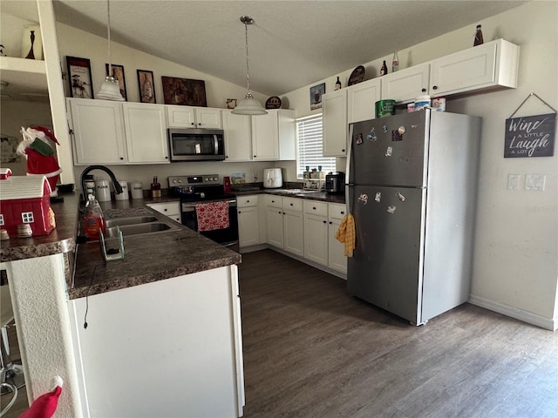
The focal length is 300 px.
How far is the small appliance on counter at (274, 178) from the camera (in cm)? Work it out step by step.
Edge pixels: (272, 168), (272, 188)
Actual span ~ 32.1 cm
Span in pixels = 188 - 168 = 20 px
Depth = focal length * actual span / span in pixels = 300 * 32.1 / 20 = 481.5 cm
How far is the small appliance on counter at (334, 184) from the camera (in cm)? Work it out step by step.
Edge pixels: (335, 171), (335, 194)
Actual span ~ 27.5 cm
Span in pixels = 194 - 171 = 23 px
Depth = focal length * actual span / span in pixels = 300 * 27.5 / 23 = 358.7 cm
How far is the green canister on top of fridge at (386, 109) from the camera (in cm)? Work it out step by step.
Edge pixels: (374, 104), (395, 104)
Actual span ~ 18.5 cm
Span in pixels = 395 - 374 = 21 px
Depth = focal length * actual span / span in pixels = 300 * 18.5 / 21 = 264.3 cm
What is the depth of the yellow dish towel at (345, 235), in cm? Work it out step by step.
Edge pixels: (348, 213), (347, 257)
Actual span ~ 39.0 cm
Span in pixels = sqrt((348 - 347)**2 + (257 - 213)**2) = 44 px
Depth = focal length * actual span / span in pixels = 300 * 39.0 / 44 = 265.9 cm
